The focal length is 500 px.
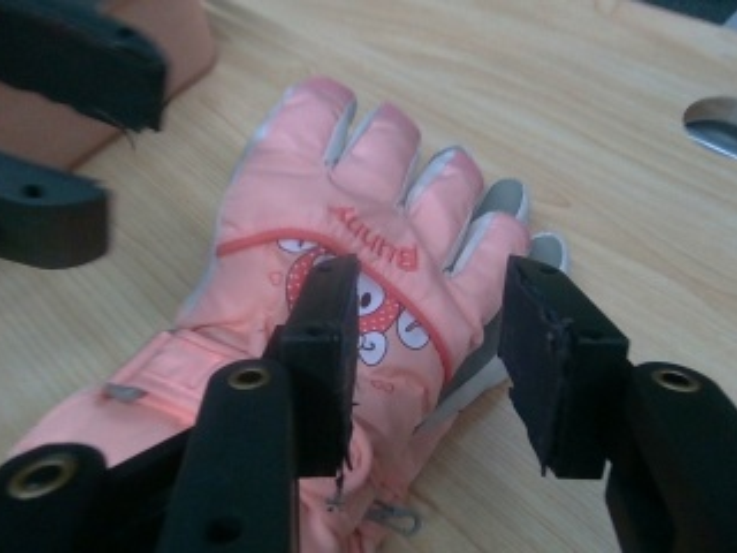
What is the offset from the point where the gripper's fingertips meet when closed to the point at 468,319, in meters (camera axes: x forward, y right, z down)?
(0.051, 0.021, 0.008)

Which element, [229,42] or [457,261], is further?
[229,42]

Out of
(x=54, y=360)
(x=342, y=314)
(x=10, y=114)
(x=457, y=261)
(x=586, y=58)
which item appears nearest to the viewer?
(x=342, y=314)

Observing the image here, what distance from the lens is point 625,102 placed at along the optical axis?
29.2cm

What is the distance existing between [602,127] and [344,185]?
0.626 feet

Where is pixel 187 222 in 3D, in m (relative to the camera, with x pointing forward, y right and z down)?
(0.282, -0.101, -0.030)

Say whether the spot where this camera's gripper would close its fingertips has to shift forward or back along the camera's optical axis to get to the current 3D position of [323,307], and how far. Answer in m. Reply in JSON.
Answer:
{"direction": "back", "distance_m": 0.033}

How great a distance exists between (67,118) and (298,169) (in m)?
0.21

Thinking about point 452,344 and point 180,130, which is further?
point 180,130

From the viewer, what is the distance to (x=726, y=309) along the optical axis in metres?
0.22

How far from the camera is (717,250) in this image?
0.23 metres

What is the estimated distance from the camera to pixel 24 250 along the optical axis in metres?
0.10

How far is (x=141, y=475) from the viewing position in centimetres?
6.2

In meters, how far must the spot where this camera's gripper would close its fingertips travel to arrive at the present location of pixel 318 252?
0.05

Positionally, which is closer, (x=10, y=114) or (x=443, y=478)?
(x=443, y=478)

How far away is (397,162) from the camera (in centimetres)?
18.5

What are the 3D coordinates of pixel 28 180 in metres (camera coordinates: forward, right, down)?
(0.091, -0.061, -0.017)

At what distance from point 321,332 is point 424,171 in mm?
137

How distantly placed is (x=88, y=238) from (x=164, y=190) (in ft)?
0.69

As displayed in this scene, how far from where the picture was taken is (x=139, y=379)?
136mm

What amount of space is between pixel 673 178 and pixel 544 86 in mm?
98

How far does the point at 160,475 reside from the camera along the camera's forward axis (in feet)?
0.21

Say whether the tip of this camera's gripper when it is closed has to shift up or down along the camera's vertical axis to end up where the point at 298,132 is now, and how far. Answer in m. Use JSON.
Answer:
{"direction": "up", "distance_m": 0.057}

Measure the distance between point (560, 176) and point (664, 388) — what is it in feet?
0.73

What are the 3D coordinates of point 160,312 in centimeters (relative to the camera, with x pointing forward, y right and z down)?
(25.2, -10.4, 1.8)

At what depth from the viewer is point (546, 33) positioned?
336 millimetres

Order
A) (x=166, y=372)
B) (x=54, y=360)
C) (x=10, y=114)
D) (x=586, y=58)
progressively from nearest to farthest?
(x=166, y=372) < (x=54, y=360) < (x=10, y=114) < (x=586, y=58)
